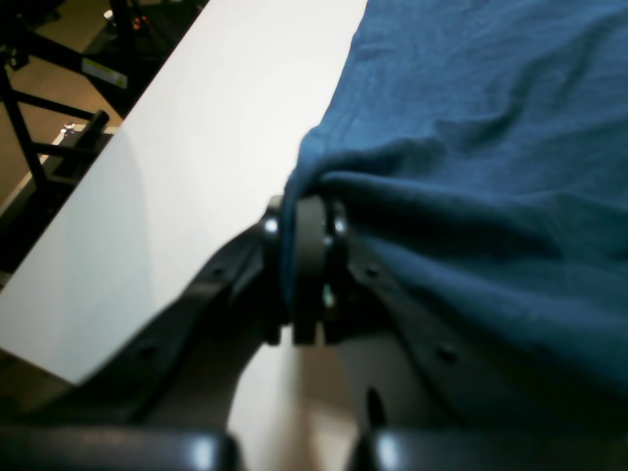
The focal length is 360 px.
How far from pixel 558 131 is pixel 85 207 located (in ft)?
1.071

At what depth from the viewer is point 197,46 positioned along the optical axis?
358 millimetres

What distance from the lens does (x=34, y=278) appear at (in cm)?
25.3

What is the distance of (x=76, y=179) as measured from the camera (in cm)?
93.8

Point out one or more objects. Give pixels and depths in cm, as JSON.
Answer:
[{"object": "t-shirt", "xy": [524, 163], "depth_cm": 18.4}]

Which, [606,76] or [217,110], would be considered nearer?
[606,76]

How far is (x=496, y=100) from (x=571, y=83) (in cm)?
4.1

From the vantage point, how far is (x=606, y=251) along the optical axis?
15.7 centimetres

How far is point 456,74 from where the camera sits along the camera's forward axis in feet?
0.733

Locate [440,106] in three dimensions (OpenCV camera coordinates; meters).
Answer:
(0.073, -0.075, 0.211)

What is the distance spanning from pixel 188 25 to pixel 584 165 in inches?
40.26

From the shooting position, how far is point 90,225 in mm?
268

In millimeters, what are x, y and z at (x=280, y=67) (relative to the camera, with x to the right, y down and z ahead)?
(-30, -146, 309)

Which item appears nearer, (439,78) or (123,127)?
(439,78)

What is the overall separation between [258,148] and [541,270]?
19.6cm

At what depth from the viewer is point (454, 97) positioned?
0.213 m

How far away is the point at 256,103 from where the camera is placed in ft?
0.962
